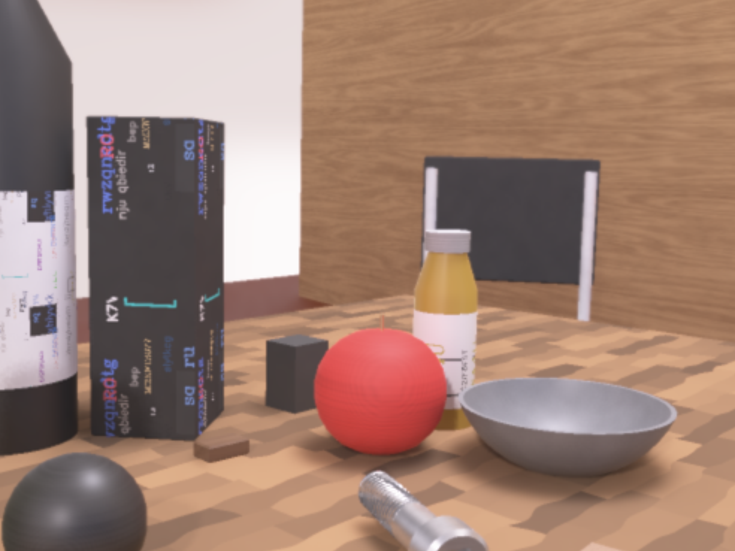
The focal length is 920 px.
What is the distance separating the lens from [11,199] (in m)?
0.525

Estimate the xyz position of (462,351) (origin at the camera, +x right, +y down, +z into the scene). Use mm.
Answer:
(63, 50, 608)

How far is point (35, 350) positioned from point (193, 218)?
0.121 metres

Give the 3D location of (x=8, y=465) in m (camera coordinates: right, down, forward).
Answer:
(-0.205, 0.108, 0.525)

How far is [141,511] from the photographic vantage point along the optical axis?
0.369m

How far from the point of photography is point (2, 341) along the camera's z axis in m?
0.532

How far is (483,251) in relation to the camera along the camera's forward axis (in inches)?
88.88

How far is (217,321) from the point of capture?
619 millimetres

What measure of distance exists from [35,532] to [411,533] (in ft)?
0.499

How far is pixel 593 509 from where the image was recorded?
1.570 feet

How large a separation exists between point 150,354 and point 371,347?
0.465 ft

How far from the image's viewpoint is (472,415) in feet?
1.734

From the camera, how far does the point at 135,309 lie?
56.9 centimetres

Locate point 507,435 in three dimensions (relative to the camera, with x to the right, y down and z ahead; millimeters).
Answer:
(77, 88, 509)

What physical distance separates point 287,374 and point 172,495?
173 millimetres

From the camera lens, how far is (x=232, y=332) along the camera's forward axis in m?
0.938

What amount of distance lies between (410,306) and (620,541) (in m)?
0.697
